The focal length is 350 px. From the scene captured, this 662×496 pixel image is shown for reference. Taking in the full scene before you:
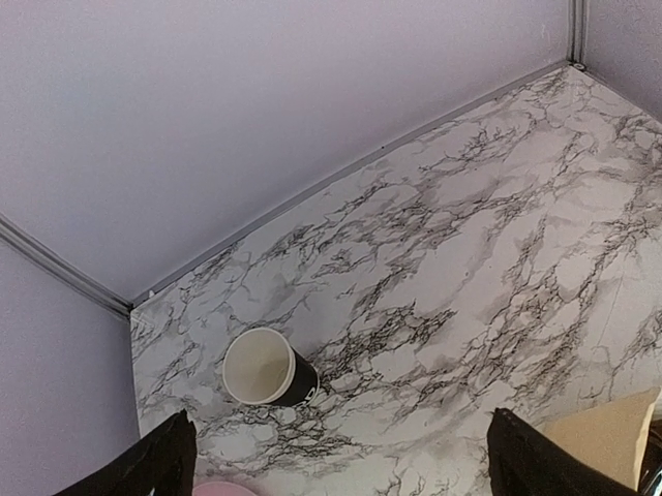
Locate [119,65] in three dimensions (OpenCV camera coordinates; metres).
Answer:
(-0.301, -0.262, 0.370)

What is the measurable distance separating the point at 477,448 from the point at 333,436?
17.3 cm

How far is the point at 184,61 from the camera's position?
407 mm

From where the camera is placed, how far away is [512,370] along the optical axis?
35.7 centimetres

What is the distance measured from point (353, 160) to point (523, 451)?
24.05 inches

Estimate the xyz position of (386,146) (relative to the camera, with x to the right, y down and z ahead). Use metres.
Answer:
(0.091, -0.203, 0.626)

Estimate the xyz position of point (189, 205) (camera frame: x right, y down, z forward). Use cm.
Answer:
(-26.2, -8.9, 58.0)

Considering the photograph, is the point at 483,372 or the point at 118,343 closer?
the point at 483,372

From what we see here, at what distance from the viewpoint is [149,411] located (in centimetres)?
50.3

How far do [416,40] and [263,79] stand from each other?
0.861 ft

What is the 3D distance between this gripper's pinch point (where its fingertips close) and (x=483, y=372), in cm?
33.6

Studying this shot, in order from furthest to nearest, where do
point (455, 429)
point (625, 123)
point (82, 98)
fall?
point (625, 123) → point (82, 98) → point (455, 429)

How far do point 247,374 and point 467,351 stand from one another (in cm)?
25.7

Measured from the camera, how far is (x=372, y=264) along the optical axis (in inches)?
19.85

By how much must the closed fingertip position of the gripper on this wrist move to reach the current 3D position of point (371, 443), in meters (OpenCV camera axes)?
(0.040, 0.170, 0.279)

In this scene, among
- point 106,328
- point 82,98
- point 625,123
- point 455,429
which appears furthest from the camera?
point 106,328

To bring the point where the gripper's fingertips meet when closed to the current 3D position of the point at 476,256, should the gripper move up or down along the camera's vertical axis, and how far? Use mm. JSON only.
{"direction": "up", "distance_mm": 51}

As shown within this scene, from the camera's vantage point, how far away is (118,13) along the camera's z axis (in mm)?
319

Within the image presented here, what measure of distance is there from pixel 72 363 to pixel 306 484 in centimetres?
46.2

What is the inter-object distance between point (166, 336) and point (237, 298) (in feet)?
0.549

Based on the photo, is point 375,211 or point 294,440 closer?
point 294,440

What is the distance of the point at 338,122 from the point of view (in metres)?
0.573

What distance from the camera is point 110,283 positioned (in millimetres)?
628

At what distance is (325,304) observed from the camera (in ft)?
1.628

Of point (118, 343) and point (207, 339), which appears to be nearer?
point (207, 339)

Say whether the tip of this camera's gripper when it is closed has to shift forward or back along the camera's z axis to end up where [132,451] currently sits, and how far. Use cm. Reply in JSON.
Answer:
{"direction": "back", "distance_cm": 2.5}

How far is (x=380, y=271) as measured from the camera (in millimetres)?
494
